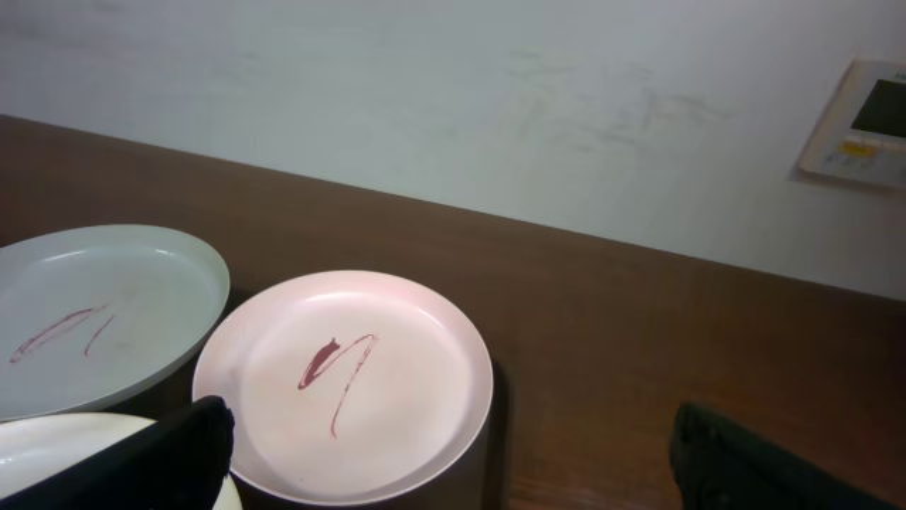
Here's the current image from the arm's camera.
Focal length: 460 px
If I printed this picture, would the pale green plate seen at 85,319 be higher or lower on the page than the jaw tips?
higher
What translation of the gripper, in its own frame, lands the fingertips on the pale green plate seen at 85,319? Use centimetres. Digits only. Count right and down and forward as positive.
(-26.1, 10.7, 20.2)
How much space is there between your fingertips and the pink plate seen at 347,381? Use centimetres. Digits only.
23.2
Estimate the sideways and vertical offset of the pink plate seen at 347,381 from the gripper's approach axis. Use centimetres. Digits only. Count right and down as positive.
(-7.0, 13.7)
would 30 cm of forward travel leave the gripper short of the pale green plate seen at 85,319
no
